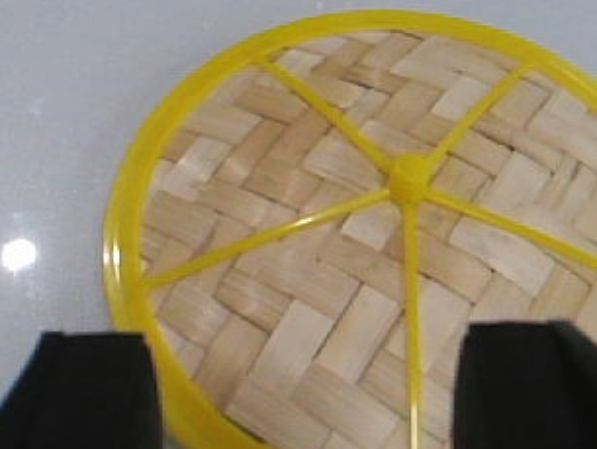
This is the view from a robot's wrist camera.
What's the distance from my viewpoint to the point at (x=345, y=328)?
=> 0.314 meters
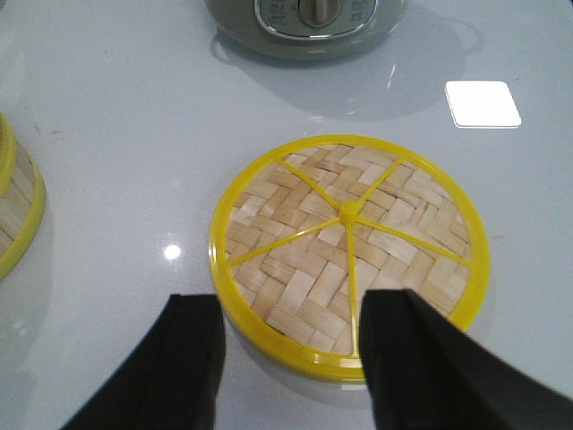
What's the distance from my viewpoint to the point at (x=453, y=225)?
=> 0.348 meters
